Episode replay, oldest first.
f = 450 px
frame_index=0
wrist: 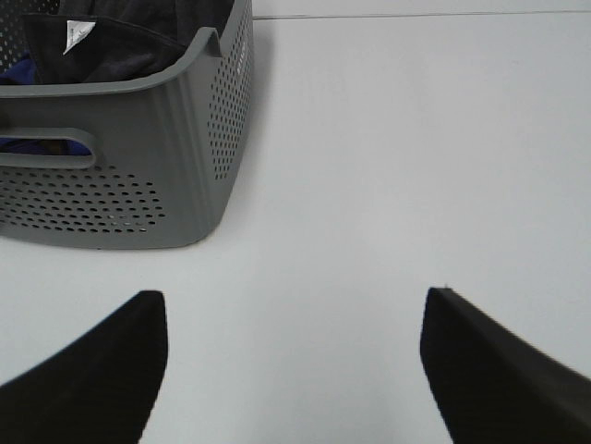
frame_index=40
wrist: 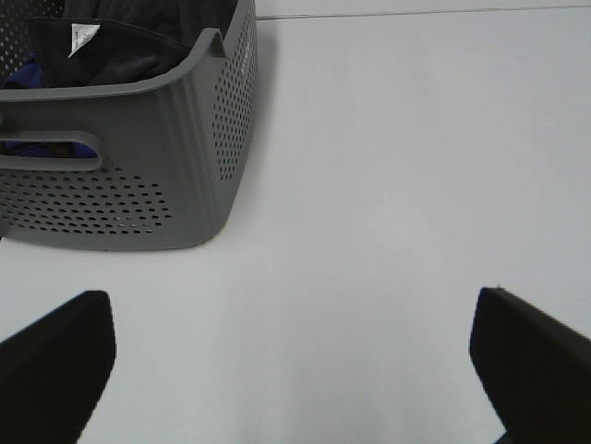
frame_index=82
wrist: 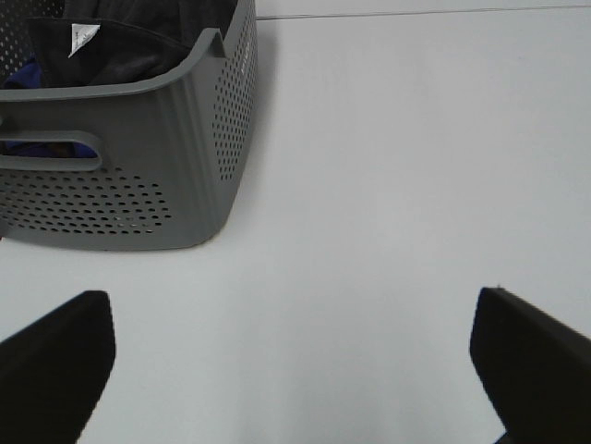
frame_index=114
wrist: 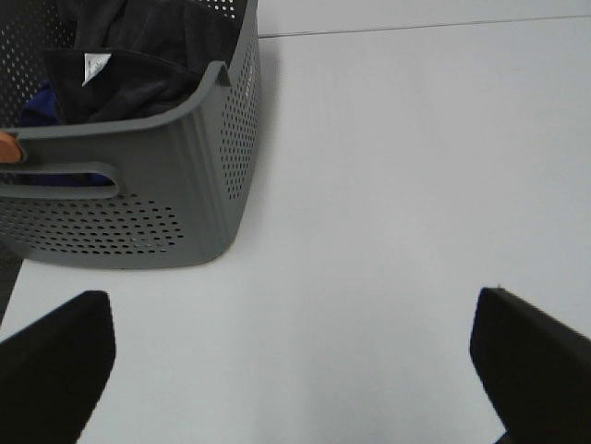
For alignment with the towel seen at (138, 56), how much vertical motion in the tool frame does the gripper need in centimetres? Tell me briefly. Offset is 4.6 centimeters up.
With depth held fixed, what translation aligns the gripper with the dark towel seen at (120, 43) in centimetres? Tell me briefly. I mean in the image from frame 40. Translate 16.0 centimeters left and 5.9 centimeters up.
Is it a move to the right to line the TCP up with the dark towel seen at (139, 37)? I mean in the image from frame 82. No
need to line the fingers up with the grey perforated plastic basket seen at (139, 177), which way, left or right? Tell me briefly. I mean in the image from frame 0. Going by the photo, left.
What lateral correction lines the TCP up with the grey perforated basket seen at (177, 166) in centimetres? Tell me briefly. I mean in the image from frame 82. I'd say 8.3 centimeters left.
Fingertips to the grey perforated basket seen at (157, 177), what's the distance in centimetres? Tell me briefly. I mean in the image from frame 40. It measures 24.7 centimeters.
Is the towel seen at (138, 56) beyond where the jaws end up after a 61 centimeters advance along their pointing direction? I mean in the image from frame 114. No
